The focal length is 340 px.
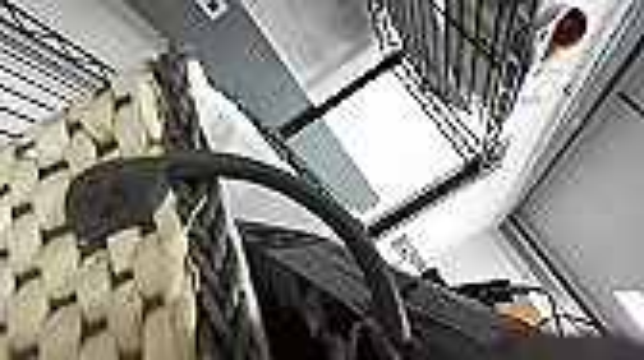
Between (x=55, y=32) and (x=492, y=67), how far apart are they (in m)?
0.581

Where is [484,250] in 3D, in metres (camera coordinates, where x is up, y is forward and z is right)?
(-0.759, 4.234, 2.066)

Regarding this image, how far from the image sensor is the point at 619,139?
217.8cm

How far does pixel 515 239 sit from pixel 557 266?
1.783 feet

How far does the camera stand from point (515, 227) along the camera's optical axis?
4208 millimetres

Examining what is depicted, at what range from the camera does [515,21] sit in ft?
1.089

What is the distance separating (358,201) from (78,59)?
1.097 m

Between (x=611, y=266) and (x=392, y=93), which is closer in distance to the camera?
(x=392, y=93)

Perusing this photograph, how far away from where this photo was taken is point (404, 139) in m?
1.255

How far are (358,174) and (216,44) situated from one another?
757mm

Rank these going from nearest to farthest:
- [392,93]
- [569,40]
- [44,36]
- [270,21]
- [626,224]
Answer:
[569,40], [44,36], [270,21], [392,93], [626,224]

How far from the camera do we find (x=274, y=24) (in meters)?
0.656

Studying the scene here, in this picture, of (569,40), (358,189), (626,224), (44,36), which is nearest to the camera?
(569,40)

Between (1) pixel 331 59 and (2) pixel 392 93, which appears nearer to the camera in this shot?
(1) pixel 331 59

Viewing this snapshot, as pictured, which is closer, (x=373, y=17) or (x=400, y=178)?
(x=373, y=17)

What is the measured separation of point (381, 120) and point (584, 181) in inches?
101.14

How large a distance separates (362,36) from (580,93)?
1521 mm

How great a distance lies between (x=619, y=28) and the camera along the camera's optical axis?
130.6 centimetres

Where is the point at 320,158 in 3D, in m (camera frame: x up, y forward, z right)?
(0.091, 1.020, 0.007)

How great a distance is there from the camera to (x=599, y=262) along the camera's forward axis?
3.214 metres

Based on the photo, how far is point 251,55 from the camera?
0.632 m

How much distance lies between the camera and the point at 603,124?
2.210m

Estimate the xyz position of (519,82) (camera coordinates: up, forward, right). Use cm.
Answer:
(12.4, 39.5, 23.3)
